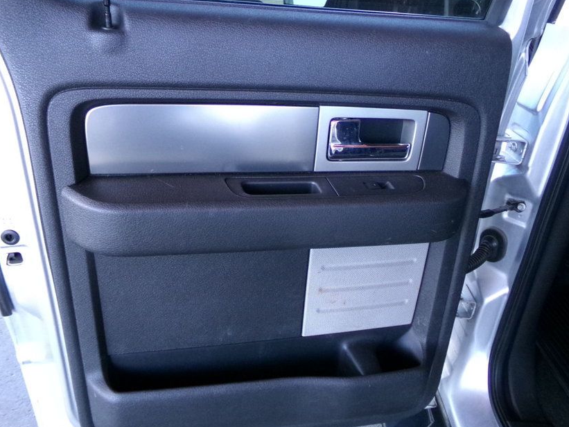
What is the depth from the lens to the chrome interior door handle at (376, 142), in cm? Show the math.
Edges: (328, 139), (411, 139)
Physical size across the line of sight ~ 13.4 cm
Size in pixels = 411 - 328 = 83 px
Focal length ~ 490 px
Depth = focal length * physical size / size in pixels = 490 * 13.4 / 83 = 79.1 cm
